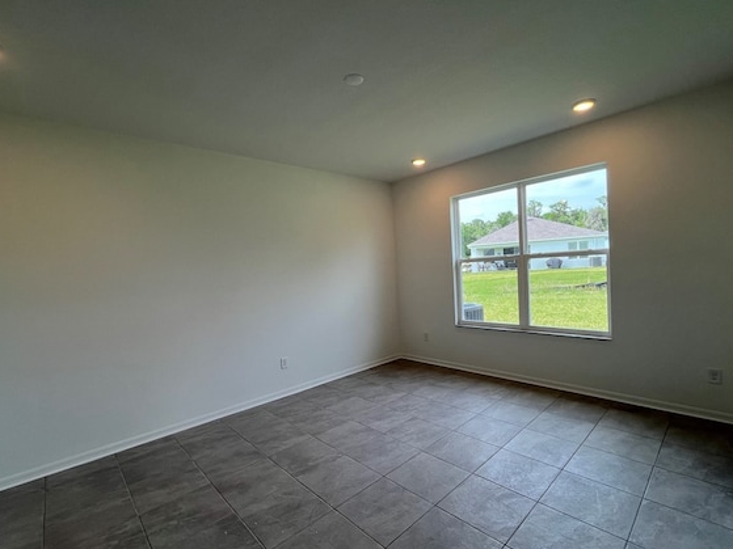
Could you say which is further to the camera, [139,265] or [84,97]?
[139,265]

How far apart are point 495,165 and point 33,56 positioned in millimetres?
3832

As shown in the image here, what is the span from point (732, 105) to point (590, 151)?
0.91 metres

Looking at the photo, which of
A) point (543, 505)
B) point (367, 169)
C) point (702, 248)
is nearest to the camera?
point (543, 505)

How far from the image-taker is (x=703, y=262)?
2621 mm

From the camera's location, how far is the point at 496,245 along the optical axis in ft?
13.2

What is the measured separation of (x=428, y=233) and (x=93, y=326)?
12.2 ft

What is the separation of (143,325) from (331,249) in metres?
2.16

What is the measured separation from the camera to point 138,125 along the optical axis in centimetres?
275

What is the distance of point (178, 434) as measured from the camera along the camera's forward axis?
2.98m

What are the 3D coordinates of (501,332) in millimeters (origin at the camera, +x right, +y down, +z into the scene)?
(1600, 685, 3918)

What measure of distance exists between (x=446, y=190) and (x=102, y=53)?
349 centimetres

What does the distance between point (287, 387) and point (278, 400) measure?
0.63ft

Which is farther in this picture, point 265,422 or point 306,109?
point 265,422

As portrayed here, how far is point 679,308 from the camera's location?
8.98 ft

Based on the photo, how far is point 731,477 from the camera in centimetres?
190

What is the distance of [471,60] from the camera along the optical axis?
2096mm

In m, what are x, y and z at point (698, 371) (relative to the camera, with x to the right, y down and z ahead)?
(2.71, 0.79, 2.67)

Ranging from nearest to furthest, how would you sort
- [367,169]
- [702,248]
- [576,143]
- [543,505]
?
[543,505] < [702,248] < [576,143] < [367,169]

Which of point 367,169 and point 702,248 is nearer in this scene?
point 702,248

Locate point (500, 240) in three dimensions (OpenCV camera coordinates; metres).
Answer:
(1.60, -0.40, 3.98)

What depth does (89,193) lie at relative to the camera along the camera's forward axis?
8.93 ft

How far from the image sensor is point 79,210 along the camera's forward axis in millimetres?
2671
